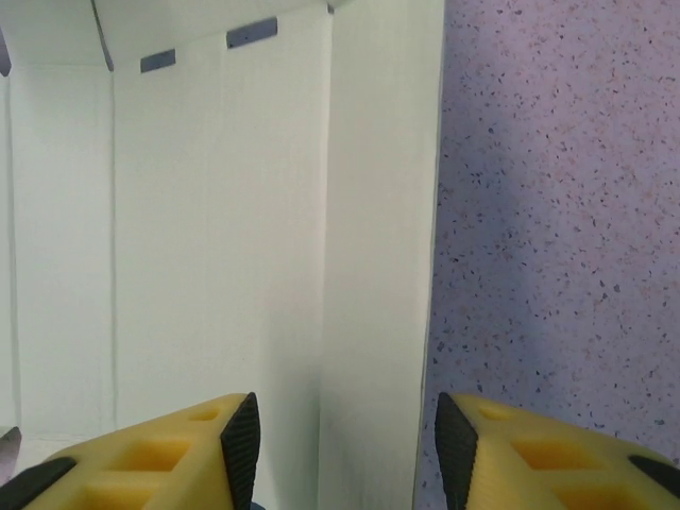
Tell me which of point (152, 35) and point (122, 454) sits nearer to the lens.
point (122, 454)

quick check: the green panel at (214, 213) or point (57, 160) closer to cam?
green panel at (214, 213)

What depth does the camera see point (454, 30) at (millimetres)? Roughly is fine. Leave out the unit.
237

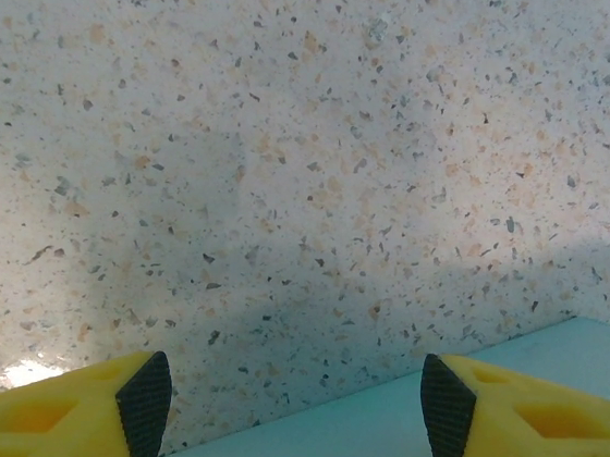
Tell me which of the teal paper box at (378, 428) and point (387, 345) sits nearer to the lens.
teal paper box at (378, 428)

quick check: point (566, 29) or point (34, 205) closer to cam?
point (34, 205)

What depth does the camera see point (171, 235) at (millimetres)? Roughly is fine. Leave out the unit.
108

